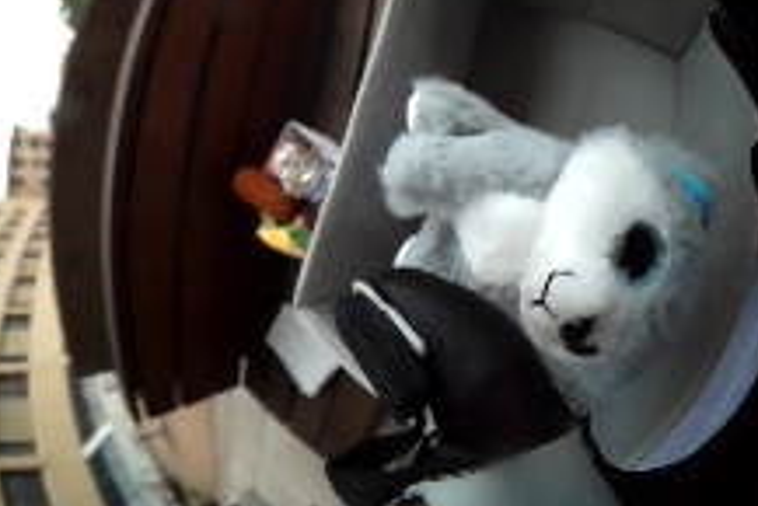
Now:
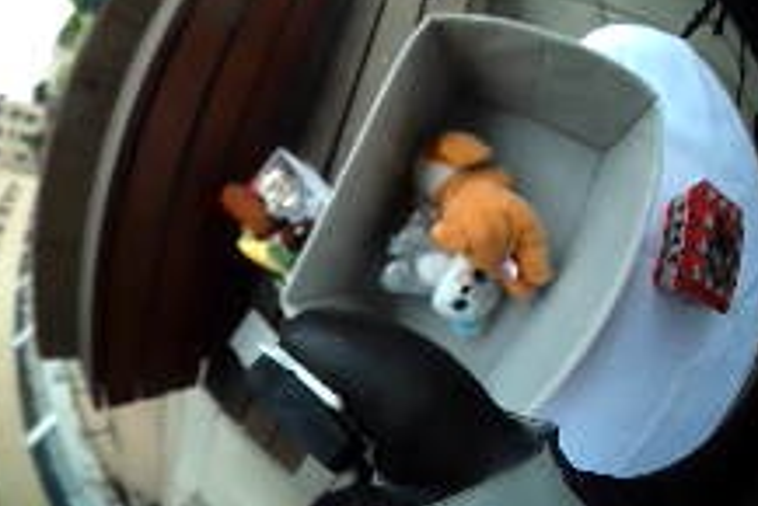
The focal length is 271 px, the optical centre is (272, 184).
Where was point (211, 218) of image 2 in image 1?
[225, 209]
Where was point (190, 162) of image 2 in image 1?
[196, 152]
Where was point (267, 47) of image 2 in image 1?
[261, 18]
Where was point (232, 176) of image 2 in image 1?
[242, 160]
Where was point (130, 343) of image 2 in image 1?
[161, 351]
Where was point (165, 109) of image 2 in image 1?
[161, 100]
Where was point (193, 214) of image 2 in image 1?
[208, 208]
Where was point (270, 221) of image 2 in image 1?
[289, 203]
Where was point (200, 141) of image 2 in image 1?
[204, 128]
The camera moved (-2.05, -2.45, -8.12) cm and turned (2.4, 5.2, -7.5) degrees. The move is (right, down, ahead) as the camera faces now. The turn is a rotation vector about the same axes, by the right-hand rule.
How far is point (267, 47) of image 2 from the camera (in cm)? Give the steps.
In image 1: (261, 18)
Lens distortion: too large to triangulate
Depth ~ 89.4 cm
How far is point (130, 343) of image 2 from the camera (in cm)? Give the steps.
In image 1: (161, 351)
Lens distortion: too large to triangulate
Depth ~ 84.4 cm
